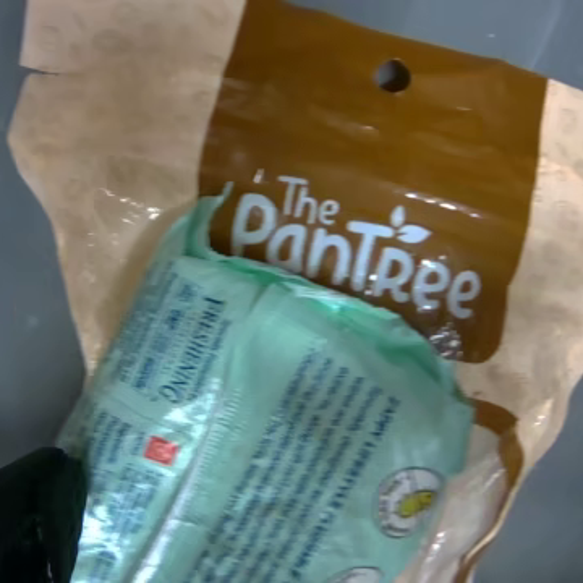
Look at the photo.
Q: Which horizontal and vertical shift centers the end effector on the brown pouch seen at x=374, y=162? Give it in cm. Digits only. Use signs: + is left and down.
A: -1.0, -4.8
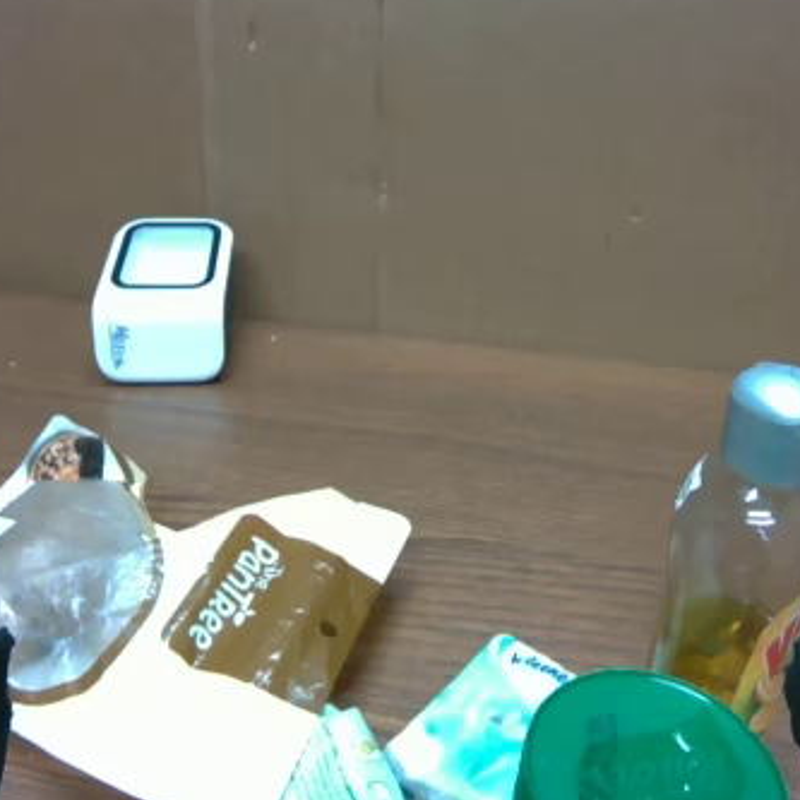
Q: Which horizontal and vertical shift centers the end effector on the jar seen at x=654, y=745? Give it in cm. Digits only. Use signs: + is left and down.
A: -6.1, +10.1
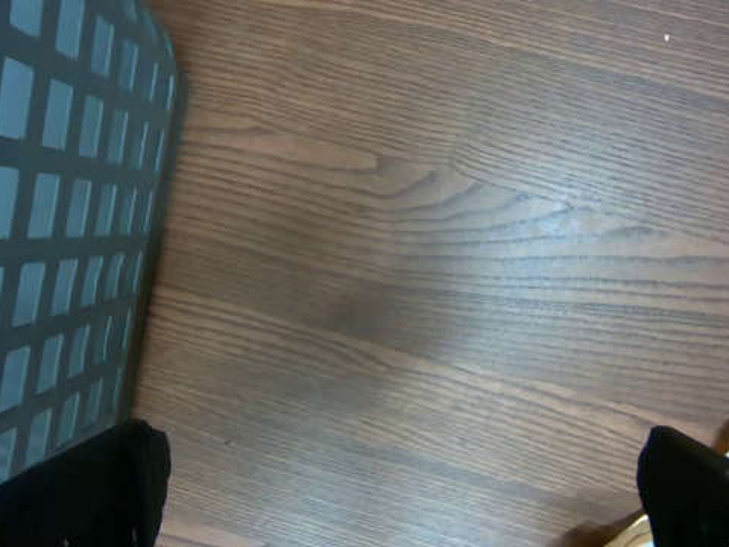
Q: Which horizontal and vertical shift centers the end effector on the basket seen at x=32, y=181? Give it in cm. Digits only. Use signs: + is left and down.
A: +14.2, -2.1
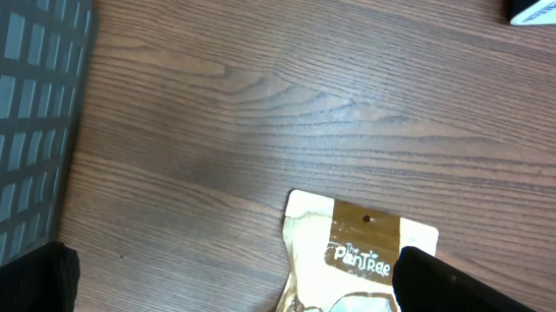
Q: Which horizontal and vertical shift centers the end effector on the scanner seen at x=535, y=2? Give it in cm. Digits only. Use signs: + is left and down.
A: -25.5, -5.9
